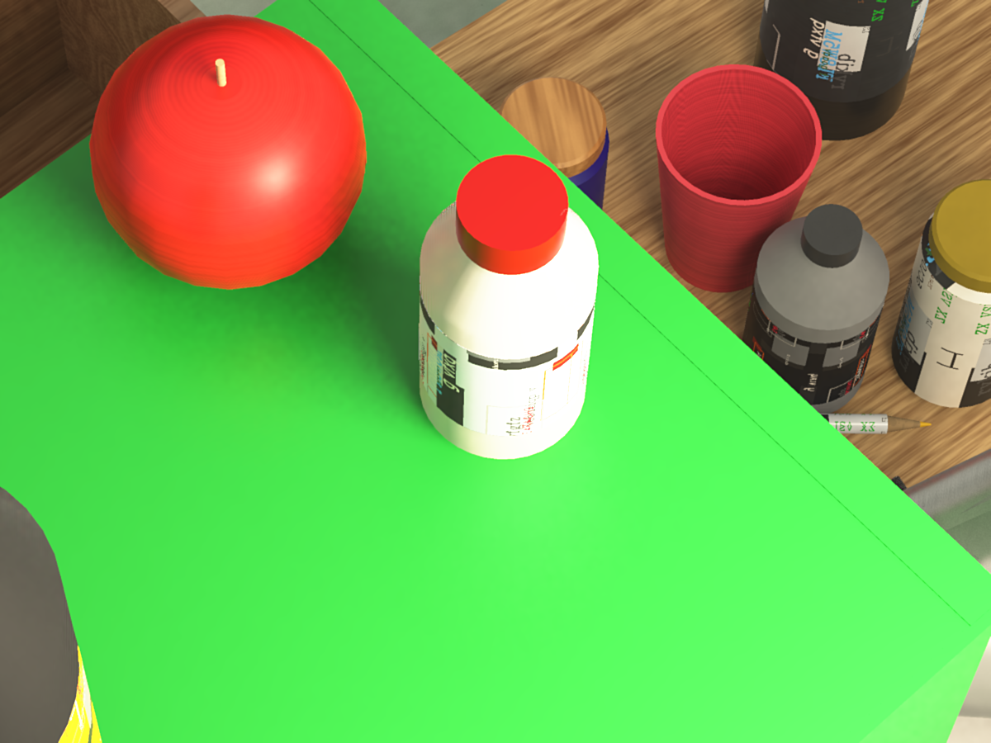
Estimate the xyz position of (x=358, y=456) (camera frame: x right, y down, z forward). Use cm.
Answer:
(-4.0, 2.5, 90.9)

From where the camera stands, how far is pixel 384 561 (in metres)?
0.893

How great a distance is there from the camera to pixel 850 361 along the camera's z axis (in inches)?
64.07

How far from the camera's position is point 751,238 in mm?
1644

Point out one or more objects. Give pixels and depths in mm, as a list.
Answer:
- bottle [506, 310]: 840 mm

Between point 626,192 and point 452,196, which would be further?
point 626,192

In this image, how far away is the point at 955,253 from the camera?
1.563 metres

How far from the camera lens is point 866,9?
1.643 metres

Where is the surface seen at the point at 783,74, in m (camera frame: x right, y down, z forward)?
(0.160, -0.165, 1.724)

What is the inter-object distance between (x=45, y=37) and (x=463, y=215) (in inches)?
13.92

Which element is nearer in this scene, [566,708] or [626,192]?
[566,708]

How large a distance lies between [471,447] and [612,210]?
2.744 ft

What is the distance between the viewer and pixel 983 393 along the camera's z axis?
5.457 feet

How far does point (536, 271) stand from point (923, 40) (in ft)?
3.274

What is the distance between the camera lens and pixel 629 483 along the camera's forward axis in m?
0.907

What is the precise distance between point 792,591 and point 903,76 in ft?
2.886

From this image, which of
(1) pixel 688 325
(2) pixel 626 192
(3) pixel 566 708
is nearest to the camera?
(3) pixel 566 708

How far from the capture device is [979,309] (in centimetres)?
157.8
